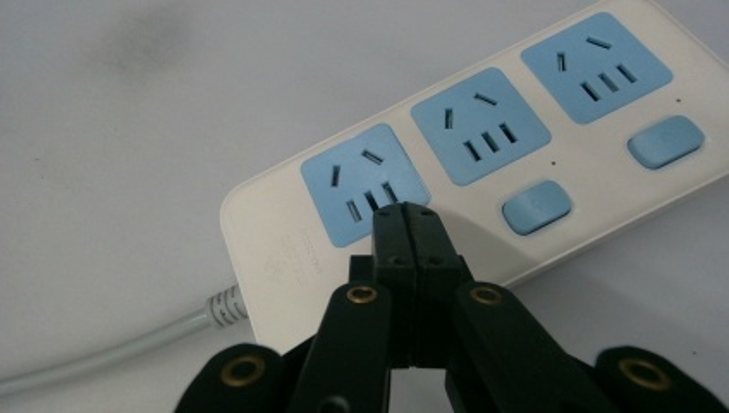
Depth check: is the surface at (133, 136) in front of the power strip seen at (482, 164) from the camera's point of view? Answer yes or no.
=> No
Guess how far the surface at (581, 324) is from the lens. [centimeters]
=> Roughly 12.1 centimeters.
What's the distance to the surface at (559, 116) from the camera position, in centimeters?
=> It's roughly 11.6 centimeters from the lens.
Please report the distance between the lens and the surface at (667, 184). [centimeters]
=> Close to 10.4 centimeters.
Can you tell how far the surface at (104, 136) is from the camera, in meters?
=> Maybe 0.190 meters.
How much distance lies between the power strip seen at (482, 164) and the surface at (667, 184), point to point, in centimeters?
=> About 5.0 centimeters.
